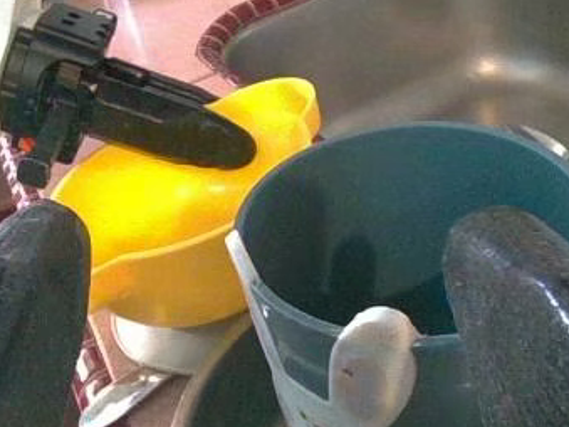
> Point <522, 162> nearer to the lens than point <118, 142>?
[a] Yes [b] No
[a]
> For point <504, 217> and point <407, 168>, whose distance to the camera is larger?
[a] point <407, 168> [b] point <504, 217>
[a]
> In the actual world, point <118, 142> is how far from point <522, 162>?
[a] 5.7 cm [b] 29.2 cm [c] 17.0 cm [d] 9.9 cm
[c]
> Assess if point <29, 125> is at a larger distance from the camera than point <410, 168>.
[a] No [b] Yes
[b]
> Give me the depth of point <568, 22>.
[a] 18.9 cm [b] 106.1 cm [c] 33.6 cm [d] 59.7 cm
[d]
